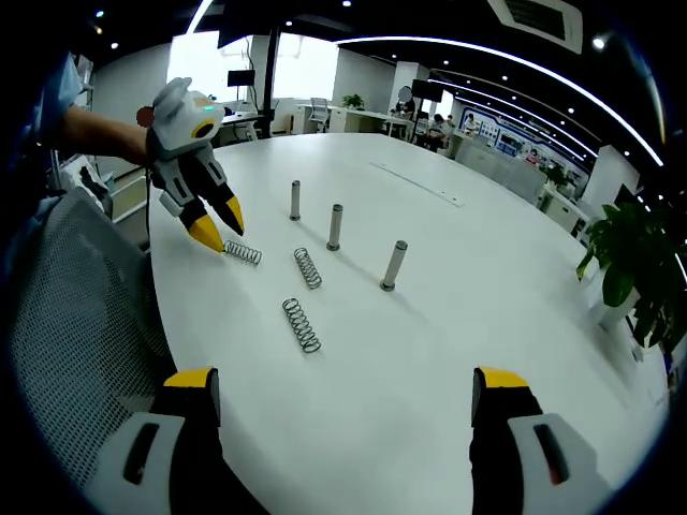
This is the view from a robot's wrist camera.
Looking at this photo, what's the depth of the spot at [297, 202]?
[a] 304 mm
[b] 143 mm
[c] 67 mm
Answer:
[a]
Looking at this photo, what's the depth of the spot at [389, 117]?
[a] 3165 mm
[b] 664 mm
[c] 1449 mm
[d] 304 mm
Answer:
[a]
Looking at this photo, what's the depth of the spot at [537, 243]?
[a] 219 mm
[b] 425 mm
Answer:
[b]
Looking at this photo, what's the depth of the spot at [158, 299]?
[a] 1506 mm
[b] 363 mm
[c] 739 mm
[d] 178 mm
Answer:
[d]
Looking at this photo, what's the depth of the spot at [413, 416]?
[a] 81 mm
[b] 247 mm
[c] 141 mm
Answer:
[c]
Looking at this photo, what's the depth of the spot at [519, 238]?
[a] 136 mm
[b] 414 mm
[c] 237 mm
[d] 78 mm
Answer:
[b]
